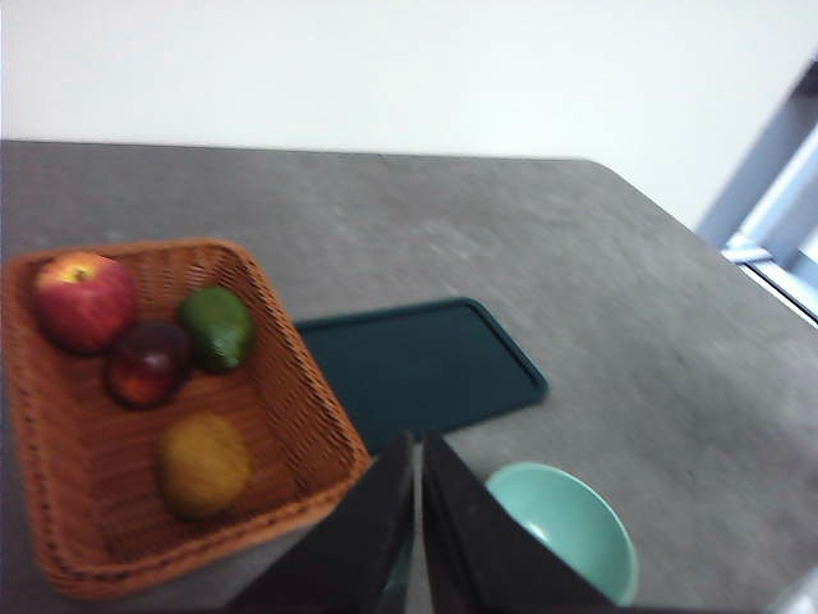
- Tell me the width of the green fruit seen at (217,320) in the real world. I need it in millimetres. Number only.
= 48
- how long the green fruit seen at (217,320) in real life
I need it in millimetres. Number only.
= 72
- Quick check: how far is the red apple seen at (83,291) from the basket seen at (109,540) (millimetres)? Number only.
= 176
